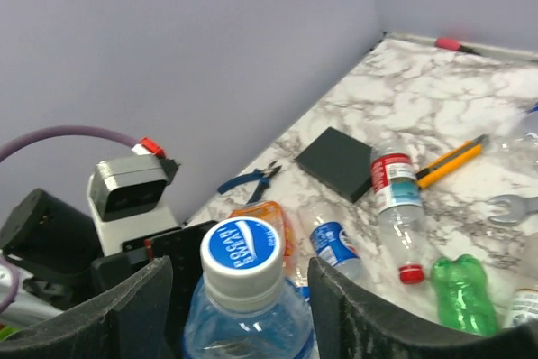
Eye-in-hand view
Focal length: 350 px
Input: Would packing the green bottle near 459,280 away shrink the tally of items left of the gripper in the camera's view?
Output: no
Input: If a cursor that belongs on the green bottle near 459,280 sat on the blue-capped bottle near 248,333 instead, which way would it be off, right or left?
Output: left
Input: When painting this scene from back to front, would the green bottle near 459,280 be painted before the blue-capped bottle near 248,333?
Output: yes
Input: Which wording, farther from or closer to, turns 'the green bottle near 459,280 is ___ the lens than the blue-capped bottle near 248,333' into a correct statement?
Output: farther from
